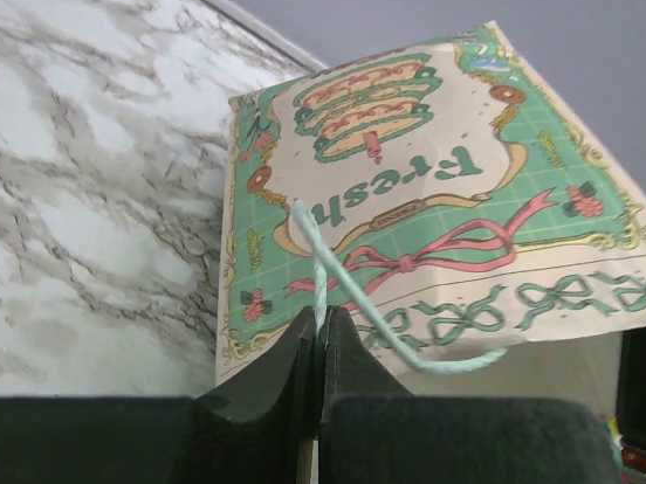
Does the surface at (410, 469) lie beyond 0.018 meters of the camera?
Yes.
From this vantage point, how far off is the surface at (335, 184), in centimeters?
24.4
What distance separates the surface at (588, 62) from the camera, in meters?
0.571
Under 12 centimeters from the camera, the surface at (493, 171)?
No.
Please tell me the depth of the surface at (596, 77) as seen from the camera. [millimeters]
584
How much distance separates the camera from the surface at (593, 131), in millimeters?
641
